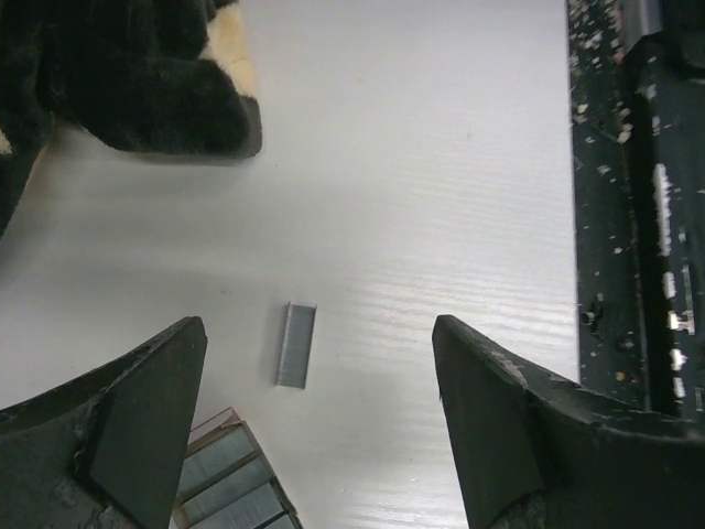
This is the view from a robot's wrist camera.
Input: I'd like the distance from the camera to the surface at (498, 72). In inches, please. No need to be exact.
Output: around 10 inches
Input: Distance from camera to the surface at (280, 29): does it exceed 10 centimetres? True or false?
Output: true
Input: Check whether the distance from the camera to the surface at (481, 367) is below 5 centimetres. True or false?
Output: false
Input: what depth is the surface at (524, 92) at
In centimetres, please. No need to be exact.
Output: around 25 centimetres
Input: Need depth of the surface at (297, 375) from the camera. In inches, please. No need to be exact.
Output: around 8 inches
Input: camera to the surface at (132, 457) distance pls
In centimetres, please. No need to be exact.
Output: around 9 centimetres
